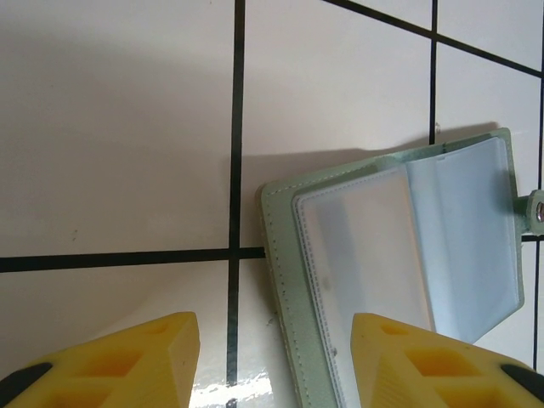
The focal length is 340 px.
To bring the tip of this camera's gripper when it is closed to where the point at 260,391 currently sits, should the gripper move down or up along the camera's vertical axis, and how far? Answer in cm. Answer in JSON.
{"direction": "down", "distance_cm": 3.3}

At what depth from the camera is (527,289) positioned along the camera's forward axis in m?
0.202

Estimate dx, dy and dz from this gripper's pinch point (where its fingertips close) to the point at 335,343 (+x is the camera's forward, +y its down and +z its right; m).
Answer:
(0.029, 0.016, 0.022)

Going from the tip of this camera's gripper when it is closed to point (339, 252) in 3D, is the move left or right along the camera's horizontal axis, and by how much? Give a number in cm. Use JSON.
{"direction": "right", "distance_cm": 2.4}

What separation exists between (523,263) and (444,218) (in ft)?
0.293

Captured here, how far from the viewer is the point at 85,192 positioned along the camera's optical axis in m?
0.096

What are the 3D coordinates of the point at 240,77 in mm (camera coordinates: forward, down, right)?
(116, -45, -10)

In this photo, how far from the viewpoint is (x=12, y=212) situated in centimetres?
8.8

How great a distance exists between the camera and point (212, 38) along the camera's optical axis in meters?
0.112

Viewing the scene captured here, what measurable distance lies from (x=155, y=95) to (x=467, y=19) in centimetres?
16.6

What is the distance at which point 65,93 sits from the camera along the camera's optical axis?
0.093 meters

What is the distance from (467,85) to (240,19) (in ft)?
0.415

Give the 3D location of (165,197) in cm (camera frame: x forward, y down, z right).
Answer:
(10.6, -0.3, -3.3)

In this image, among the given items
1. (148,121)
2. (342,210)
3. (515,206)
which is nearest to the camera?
(148,121)

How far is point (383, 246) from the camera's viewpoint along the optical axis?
0.442 feet

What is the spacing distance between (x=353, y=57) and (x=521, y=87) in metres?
0.127

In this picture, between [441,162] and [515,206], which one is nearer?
[441,162]

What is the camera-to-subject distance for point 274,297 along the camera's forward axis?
0.123m

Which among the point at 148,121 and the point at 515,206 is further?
the point at 515,206

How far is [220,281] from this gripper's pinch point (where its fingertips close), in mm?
29

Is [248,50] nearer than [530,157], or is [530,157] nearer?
[248,50]

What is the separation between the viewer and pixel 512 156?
19.2 cm

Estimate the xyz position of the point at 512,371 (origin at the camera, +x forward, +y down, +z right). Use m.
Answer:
(0.061, 0.030, 0.044)

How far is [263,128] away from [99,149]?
2.12 inches

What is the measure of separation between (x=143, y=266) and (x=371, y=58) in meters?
0.122

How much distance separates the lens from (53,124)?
9.2 cm

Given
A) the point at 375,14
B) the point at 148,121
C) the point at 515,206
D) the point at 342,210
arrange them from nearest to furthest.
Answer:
the point at 148,121 → the point at 342,210 → the point at 375,14 → the point at 515,206
